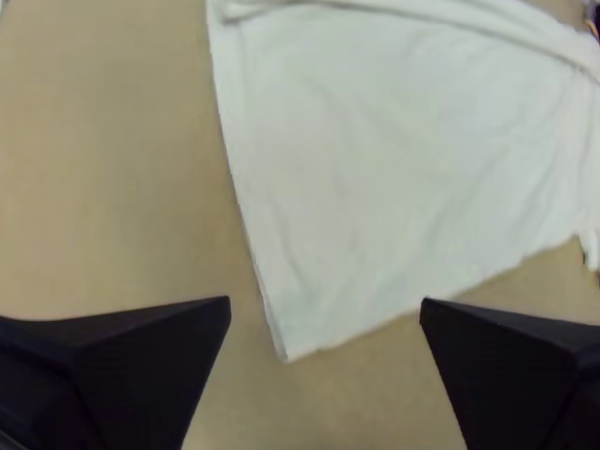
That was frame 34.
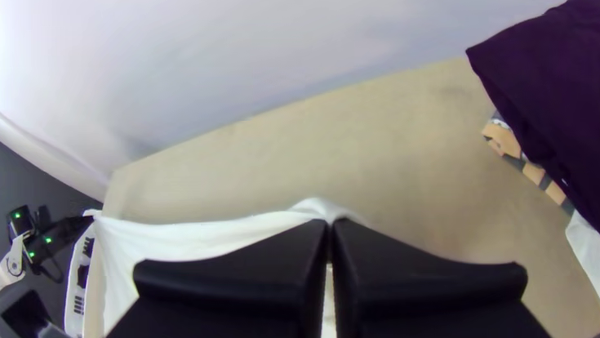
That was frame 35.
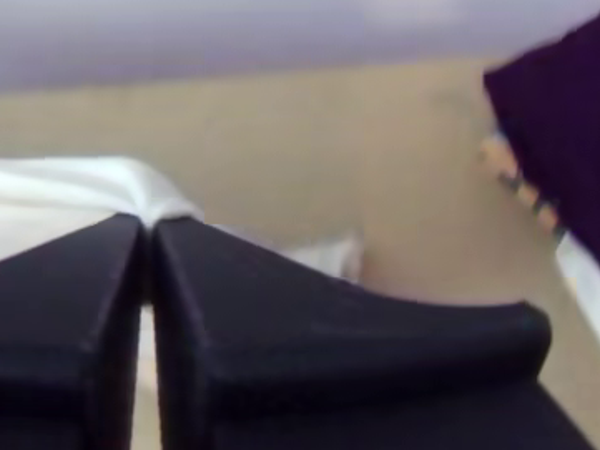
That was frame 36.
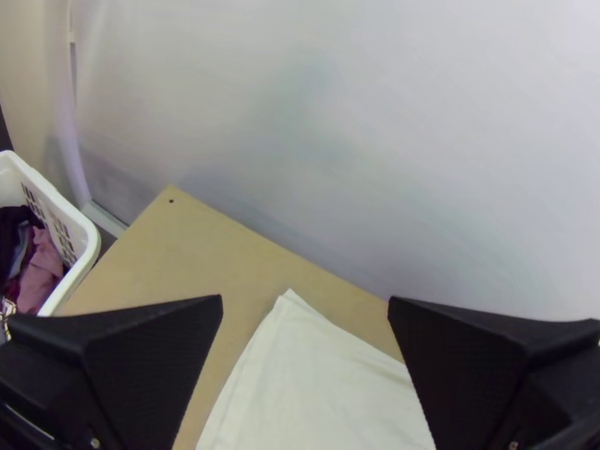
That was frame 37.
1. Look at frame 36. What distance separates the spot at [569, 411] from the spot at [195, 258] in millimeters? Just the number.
357
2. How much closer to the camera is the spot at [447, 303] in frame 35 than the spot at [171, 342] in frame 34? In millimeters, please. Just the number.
36
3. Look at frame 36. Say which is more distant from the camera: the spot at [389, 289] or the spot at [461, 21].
spot at [461, 21]
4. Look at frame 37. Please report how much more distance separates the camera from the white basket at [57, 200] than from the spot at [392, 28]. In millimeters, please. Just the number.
97
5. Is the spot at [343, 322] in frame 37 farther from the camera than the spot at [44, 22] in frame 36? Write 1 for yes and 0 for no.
0
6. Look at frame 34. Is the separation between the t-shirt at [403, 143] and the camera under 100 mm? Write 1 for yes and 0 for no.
0
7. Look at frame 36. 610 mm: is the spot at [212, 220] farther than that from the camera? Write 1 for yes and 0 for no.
0
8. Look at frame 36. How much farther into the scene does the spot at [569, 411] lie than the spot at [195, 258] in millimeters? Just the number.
268
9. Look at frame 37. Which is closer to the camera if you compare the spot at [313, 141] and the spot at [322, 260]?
spot at [313, 141]
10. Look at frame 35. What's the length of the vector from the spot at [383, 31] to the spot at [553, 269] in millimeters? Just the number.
320
